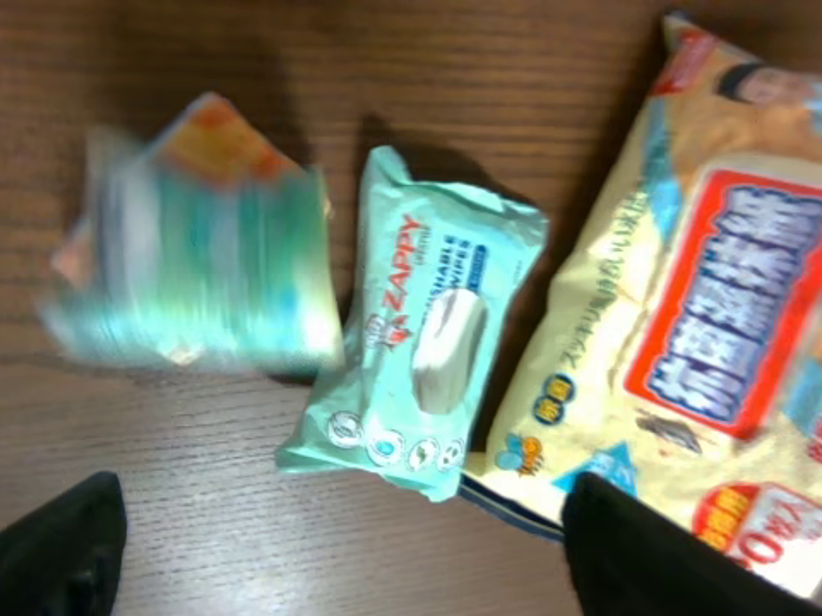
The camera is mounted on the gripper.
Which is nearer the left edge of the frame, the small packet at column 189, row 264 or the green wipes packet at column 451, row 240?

the small packet

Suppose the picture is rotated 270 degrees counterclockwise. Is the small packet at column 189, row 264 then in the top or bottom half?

top

